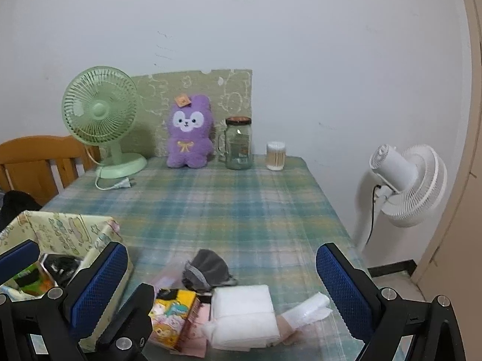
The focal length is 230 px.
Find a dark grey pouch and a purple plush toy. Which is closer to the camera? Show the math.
Dark grey pouch: at (206, 267), depth: about 27.7 cm
Purple plush toy: at (189, 138), depth: about 63.6 cm
Depths: 27.7 < 63.6
Closer: dark grey pouch
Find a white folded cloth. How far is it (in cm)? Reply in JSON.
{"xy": [245, 317], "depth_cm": 21.4}
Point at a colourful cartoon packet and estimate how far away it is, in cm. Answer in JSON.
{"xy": [173, 317], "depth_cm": 21.1}
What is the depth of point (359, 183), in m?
0.770
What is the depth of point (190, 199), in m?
0.509
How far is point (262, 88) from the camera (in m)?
0.658
